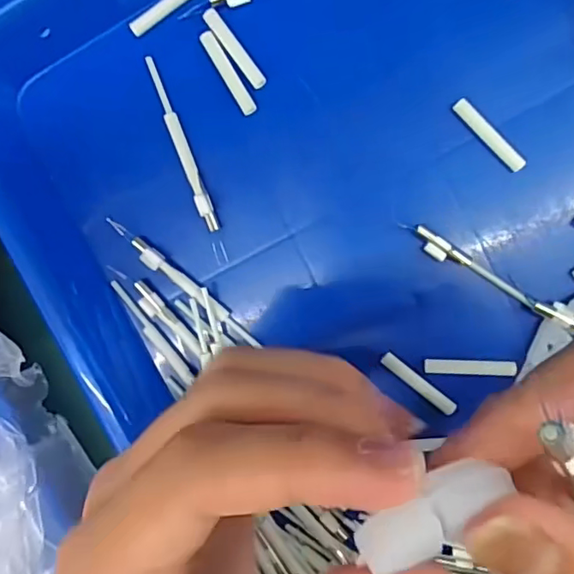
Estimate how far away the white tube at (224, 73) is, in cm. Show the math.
Opposite edges: (204, 32), (252, 114)
Physical span ≈ 3.6 cm
Span in the image = √((252 - 204)² + (114 - 32)²) = 95 px
Focal length ≈ 560 px
Depth = focal length · physical span / span in the image = 560 · 3.6 / 95 = 21.2 cm
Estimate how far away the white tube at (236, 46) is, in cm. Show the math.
Opposite edges: (206, 10), (262, 87)
Physical span ≈ 3.5 cm
Span in the image = √((262 - 206)² + (87 - 10)²) = 95 px
Depth = focal length · physical span / span in the image = 560 · 3.5 / 95 = 20.6 cm
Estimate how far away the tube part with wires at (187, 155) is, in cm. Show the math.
Opposite edges: (145, 56), (215, 233)
Physical span ≈ 7.3 cm
Span in the image = √((215 - 145)² + (233 - 56)²) = 190 px
Depth = focal length · physical span / span in the image = 560 · 7.3 / 190 = 21.5 cm
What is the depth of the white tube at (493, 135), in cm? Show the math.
Opposite edges: (456, 102), (521, 169)
Physical span ≈ 3.4 cm
Span in the image = √((521 - 456)² + (169 - 102)²) = 93 px
Depth = focal length · physical span / span in the image = 560 · 3.4 / 93 = 20.5 cm
